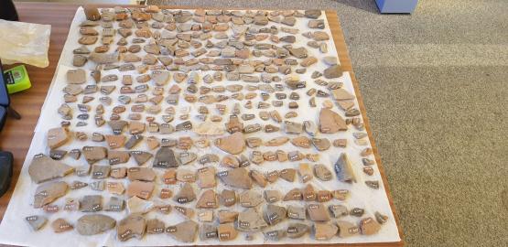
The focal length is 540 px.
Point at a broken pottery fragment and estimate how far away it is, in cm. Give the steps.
Position in the image: (236, 177)
Edge pixels: (217, 174), (252, 181)
Size in the image = √((252 - 217)² + (181 - 174)²) = 36 px
Real size ≈ 7.9 cm
Depth = focal length × real size / size in the image = 540 × 7.9 / 36 = 118.5 cm
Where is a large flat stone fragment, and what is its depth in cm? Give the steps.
Position in the image: (47, 168)
Edge pixels: (28, 168), (73, 169)
Size in the image = √((73 - 28)² + (169 - 168)²) = 45 px
Real size ≈ 9.8 cm
Depth = focal length × real size / size in the image = 540 × 9.8 / 45 = 117.6 cm
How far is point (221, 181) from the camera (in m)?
1.196
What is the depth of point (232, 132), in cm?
128.6
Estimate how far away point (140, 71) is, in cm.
140.3
